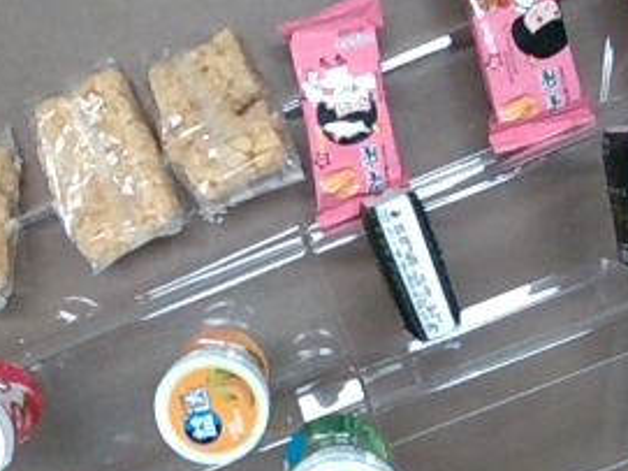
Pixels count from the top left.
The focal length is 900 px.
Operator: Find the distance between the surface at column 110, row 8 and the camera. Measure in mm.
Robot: 574 mm
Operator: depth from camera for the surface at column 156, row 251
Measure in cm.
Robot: 57.9 cm
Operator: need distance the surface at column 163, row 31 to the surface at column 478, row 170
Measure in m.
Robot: 0.215 m
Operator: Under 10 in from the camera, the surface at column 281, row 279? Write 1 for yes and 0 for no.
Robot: 0
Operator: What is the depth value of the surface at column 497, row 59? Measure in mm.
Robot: 520 mm
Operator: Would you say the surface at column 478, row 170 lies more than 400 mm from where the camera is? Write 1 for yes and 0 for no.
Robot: 1
